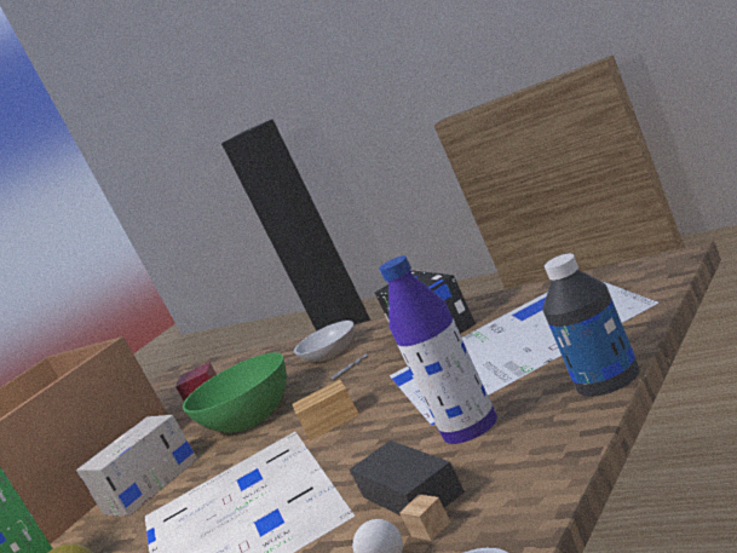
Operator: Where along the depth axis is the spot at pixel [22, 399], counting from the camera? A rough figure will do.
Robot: 1.42 m.
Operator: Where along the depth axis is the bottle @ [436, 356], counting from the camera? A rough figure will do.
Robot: 0.92 m.
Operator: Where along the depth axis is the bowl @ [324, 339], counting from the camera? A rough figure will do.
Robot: 1.46 m.
